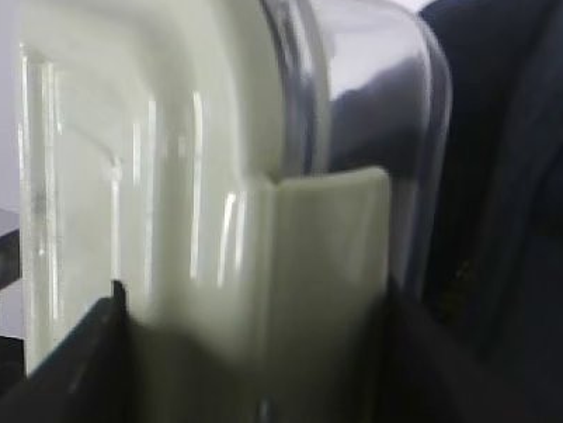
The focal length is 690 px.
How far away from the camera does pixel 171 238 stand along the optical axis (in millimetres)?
93

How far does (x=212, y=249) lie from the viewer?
0.294 ft

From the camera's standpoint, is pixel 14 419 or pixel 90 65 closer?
pixel 14 419

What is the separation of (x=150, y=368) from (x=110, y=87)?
0.042 m

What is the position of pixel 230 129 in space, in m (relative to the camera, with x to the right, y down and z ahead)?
(-0.006, -0.010, 0.086)

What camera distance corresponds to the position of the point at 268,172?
0.087 meters

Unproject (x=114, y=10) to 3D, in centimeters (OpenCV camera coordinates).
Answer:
(-2.5, -3.0, 10.2)

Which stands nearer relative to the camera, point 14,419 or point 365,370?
point 14,419

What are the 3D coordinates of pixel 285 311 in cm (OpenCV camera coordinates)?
(0.1, 1.3, 9.0)

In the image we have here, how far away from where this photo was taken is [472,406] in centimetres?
8.3

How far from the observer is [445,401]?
8.4cm

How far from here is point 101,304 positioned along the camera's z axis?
10.8 cm

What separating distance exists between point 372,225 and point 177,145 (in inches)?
1.12

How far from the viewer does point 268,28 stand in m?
0.088

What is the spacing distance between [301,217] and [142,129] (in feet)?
0.082

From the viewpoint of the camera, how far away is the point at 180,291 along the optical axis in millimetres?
93

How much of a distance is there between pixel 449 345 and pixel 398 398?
11 millimetres

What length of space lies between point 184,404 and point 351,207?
1.42 inches

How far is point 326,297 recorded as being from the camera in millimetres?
92
